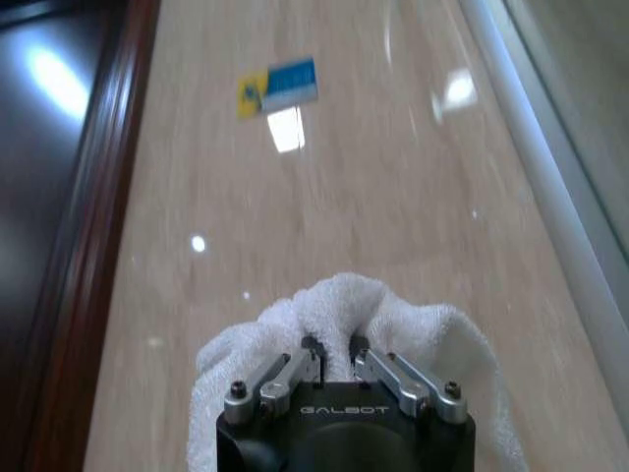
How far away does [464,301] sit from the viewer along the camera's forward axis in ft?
1.04

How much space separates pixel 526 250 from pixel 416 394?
278mm

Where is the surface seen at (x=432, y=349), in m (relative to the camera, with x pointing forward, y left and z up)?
(0.182, -0.066, -0.048)

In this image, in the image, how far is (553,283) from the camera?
312 millimetres

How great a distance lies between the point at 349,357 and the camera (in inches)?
6.91

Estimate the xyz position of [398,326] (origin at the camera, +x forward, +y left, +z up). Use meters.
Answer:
(0.189, -0.048, -0.039)

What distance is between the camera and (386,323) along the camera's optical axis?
0.624ft

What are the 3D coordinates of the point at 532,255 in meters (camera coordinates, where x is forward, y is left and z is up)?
(0.324, -0.220, -0.012)

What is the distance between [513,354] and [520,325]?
0.076 ft

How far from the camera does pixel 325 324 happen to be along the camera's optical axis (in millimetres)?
182

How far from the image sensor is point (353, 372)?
0.17m

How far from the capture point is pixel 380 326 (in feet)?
0.62

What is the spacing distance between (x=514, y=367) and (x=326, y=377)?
21.7 cm

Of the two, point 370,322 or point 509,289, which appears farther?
point 509,289

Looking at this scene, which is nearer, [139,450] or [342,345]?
[342,345]

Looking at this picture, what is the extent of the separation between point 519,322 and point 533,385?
0.04 m

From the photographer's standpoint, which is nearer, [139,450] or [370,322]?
[370,322]

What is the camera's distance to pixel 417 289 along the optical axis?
332 mm

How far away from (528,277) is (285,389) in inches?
11.73

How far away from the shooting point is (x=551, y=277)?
0.31 meters

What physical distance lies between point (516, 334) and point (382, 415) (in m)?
0.25
